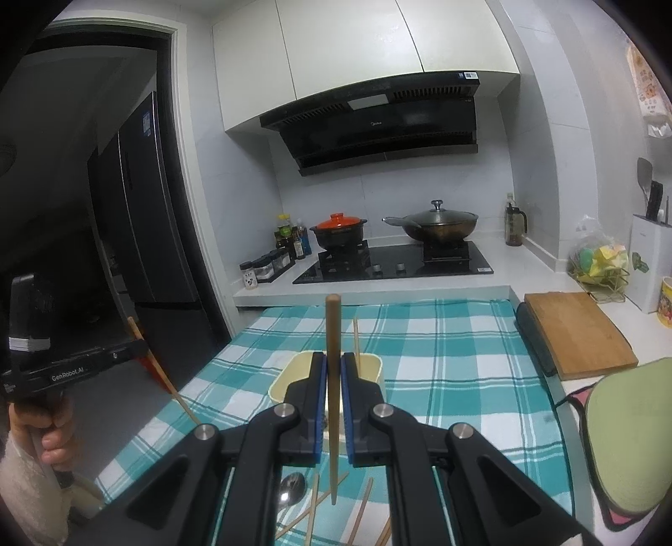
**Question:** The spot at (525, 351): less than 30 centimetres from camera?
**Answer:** nope

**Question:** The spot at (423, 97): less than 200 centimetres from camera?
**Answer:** yep

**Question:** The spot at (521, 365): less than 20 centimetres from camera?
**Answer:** nope

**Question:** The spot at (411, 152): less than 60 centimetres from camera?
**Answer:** nope

